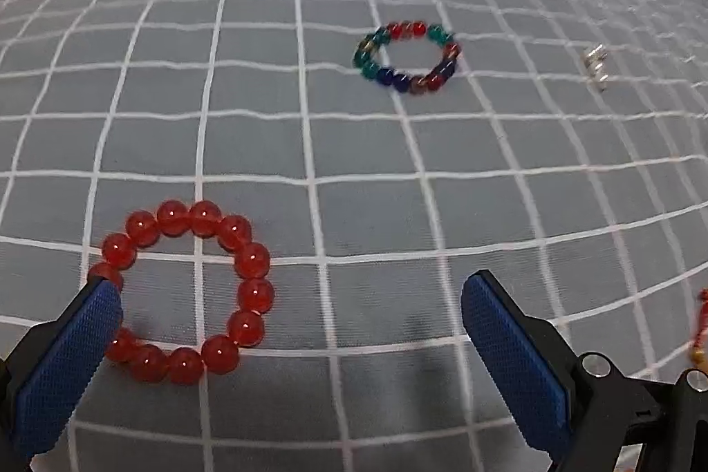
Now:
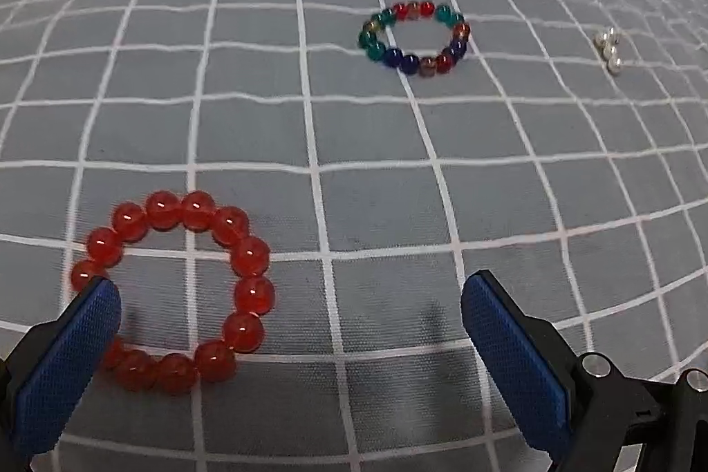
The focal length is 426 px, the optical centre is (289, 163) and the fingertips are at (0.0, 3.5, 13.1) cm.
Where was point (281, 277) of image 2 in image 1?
[280, 279]
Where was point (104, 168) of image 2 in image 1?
[117, 179]
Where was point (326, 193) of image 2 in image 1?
[323, 203]
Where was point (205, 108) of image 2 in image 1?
[211, 123]
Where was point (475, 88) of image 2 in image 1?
[463, 105]
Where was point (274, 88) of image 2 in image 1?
[275, 105]
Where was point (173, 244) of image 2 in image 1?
[182, 248]
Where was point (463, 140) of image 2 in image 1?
[450, 155]
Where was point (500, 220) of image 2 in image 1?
[483, 228]
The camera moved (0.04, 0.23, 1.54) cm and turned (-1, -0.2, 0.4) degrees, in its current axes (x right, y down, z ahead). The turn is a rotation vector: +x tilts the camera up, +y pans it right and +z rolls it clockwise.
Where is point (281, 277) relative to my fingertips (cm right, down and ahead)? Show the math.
Match in image 1: (280, 279)
Lens distortion: small
Corrected for the turn = (280, 279) rotated by (1, 0.2, -0.4) degrees = (282, 271)
Disparity in y = 271 - 277 = -6 px, too small to triangulate
Depth ~ 14.3 cm
Right of the camera = (x - centre x) * depth / focal length = (281 - 289) * 14.3 / 426 = -0.3 cm
Down from the camera = (y - centre y) * depth / focal length = (277 - 163) * 14.3 / 426 = 3.8 cm
From the fingertips = (right, down, depth) - fingertips = (-0.3, 3.8, 14.3) - (0.0, 3.5, 13.1) = (-0.3, 0.3, 1.2) cm
Between the fingers? maybe
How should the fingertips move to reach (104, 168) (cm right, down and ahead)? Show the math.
Match in image 1: (117, 179)
Lens distortion: too large to triangulate
Depth ~ 16.4 cm
Right of the camera ~ -7.6 cm
Down from the camera ~ 0.2 cm
From the fingertips = (right, down, depth) - fingertips = (-7.6, 0.2, 16.4) - (0.0, 3.5, 13.1) = (-7.6, -3.3, 3.3) cm
Between the fingers? no
